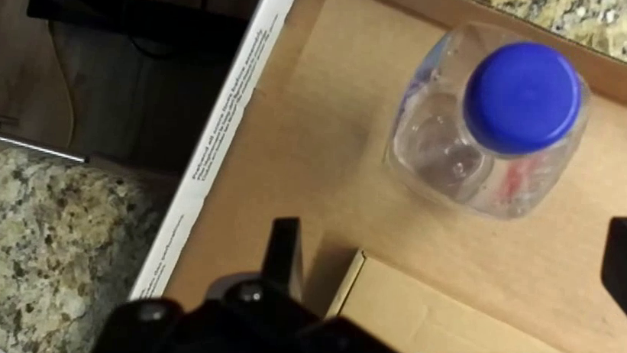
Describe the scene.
A clear plastic bottle stands in a shallow cardboard tray, with part of a smaller cardboard box near the bottom of the view. Speckled stone-like surfaces show at the lower left and upper right, and there is a dark area at the upper left. Black gripper parts reach in from the bottom and right edges.
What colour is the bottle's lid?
The lid is blue.
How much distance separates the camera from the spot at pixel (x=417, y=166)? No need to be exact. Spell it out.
Twenty centimetres.
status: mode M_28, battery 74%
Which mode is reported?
Mode M_28
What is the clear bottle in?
The clear bottle is in a cardboard tray.
